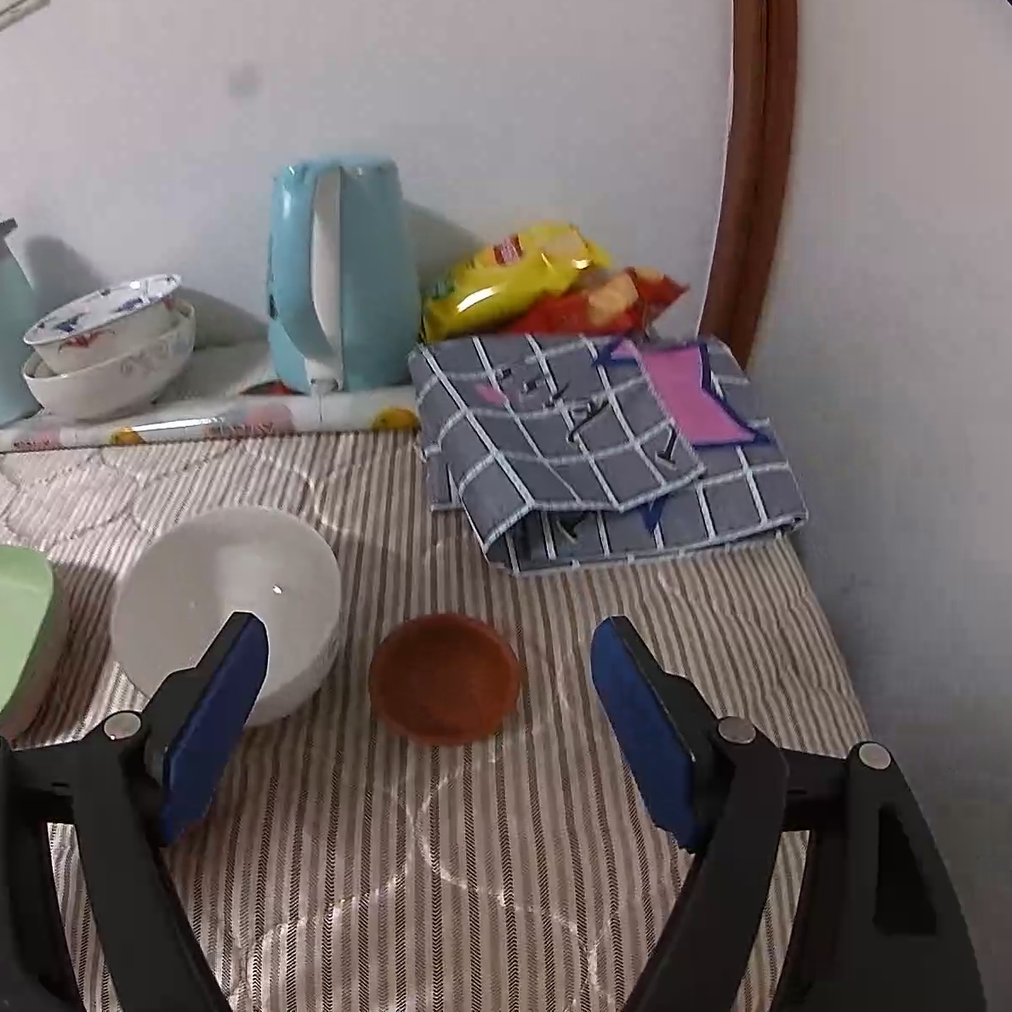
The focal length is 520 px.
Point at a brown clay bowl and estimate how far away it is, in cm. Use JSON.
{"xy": [445, 676], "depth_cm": 25.3}
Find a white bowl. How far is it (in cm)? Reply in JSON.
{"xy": [265, 565], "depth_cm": 27.9}
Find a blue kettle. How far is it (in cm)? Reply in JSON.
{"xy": [341, 258], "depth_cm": 37.5}
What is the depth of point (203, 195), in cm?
45.9
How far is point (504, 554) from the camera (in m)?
0.315
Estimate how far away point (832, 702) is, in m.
0.228
